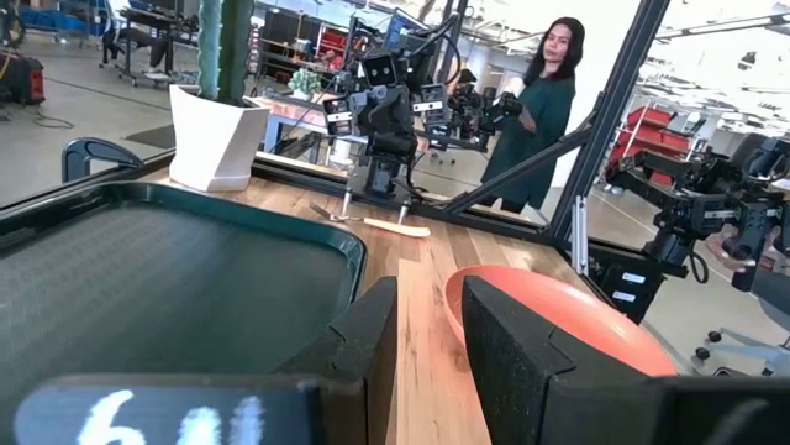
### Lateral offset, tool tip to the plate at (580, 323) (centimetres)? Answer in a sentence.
Lining my fingers up with the plate at (580, 323) takes a sideways move of 21.0 centimetres to the right.

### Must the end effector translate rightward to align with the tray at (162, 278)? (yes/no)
No

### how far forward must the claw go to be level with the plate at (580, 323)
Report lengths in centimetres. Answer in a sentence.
Along the tool axis, the plate at (580, 323) sits beyond the tool tip by 31.6 centimetres.

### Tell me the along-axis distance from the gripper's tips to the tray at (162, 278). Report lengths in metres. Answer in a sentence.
The forward distance from the fingertips along the gripper's pointing direction to the tray at (162, 278) is 0.255 metres.

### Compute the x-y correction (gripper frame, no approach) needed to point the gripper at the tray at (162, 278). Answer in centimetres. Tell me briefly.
Move 24.5 centimetres to the left and 12.8 centimetres down.

